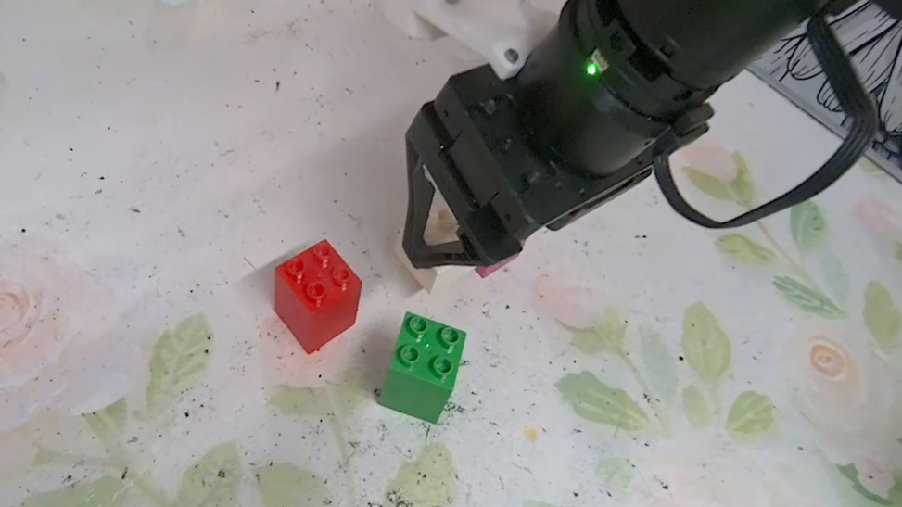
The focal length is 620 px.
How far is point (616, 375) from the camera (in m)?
0.346
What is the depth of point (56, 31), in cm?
42.3
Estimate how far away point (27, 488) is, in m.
0.272
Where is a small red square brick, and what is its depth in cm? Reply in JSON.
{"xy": [318, 286], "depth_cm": 30.1}
